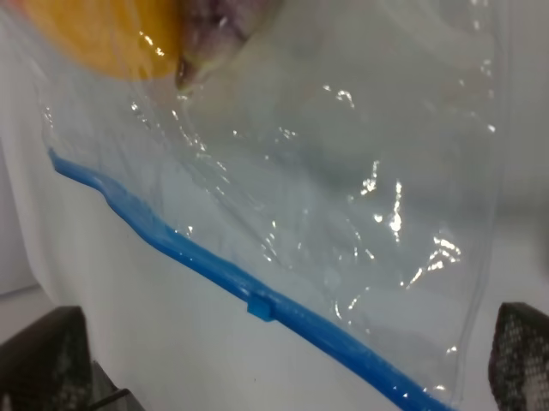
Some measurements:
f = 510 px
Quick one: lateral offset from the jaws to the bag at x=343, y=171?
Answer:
Right: 2.3 centimetres.
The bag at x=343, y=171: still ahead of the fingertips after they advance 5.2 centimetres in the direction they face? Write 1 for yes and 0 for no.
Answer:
1
